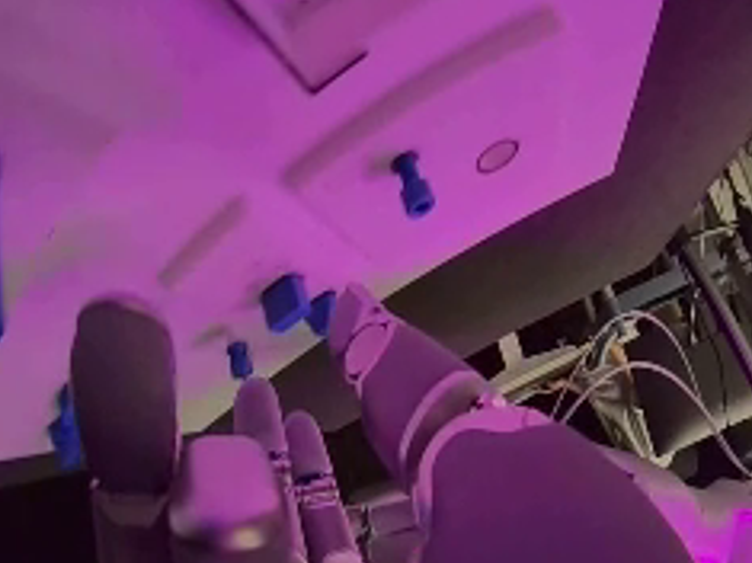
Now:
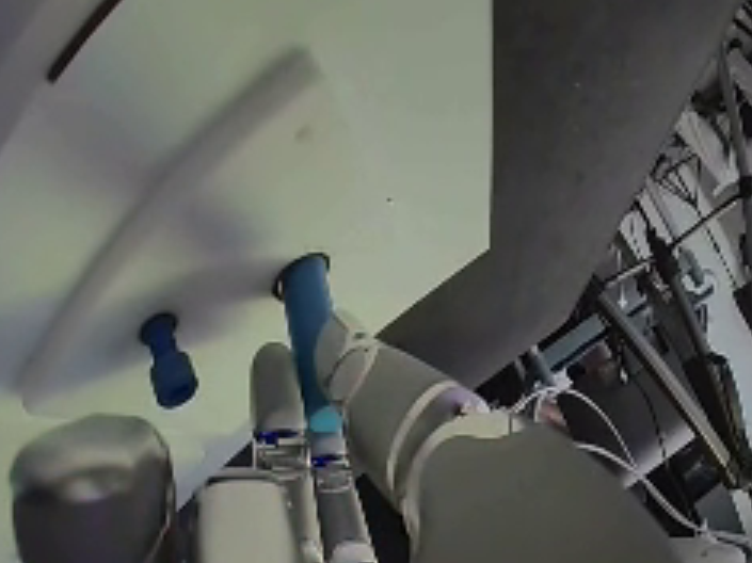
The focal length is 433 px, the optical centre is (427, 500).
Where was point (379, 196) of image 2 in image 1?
[555, 111]
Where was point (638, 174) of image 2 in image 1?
[735, 141]
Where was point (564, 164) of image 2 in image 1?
[680, 119]
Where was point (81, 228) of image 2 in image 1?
[390, 69]
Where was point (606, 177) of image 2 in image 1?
[709, 137]
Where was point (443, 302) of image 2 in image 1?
[564, 211]
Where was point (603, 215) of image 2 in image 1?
[699, 171]
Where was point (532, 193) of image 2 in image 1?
[652, 137]
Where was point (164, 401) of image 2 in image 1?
[406, 209]
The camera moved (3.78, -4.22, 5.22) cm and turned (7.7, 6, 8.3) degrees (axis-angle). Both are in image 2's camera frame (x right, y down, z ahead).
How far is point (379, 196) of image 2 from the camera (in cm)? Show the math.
In image 1: (555, 111)
Lens distortion: too large to triangulate
Estimated depth ≈ 13.5 cm
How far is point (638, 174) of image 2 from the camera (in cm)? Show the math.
In image 1: (735, 141)
Lens distortion: too large to triangulate
Estimated depth ≈ 25.6 cm
